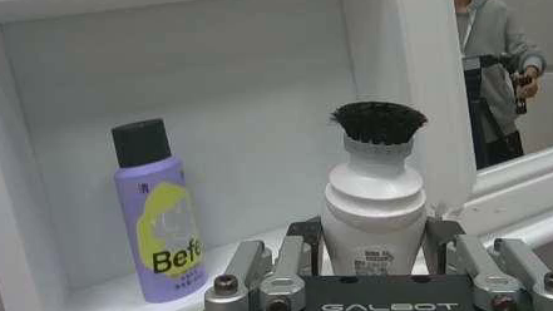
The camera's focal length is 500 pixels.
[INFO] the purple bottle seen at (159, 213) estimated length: 12.1 cm
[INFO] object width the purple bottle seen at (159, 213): 4.4 cm
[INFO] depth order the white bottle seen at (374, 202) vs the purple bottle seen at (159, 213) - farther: the purple bottle
